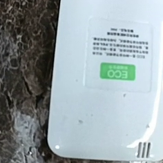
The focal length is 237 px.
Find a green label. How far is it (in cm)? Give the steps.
Location: (116, 73)
Endpoints: (100, 70), (135, 72)
Apparent size = sqrt((135 - 100)^2 + (72 - 70)^2) = 35 px
True size: about 1.5 cm
Distance = focal length * true size / apparent size = 237 * 1.5 / 35 = 10.2 cm
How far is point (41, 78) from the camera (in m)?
0.114
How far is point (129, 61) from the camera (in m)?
0.097
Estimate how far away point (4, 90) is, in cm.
11.3
